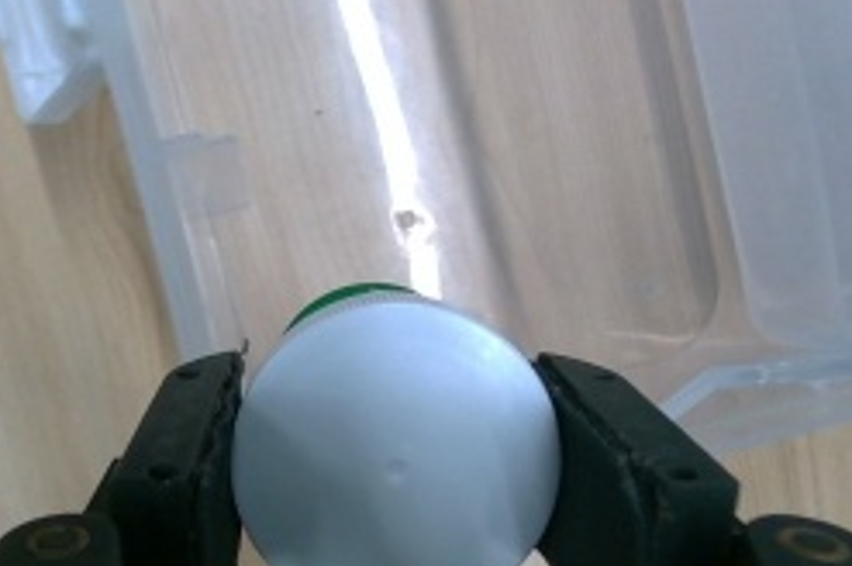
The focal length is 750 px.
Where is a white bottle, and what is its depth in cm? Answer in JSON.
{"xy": [391, 474], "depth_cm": 8.5}
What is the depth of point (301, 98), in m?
0.265
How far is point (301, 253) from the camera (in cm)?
26.8
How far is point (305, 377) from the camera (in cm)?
8.6
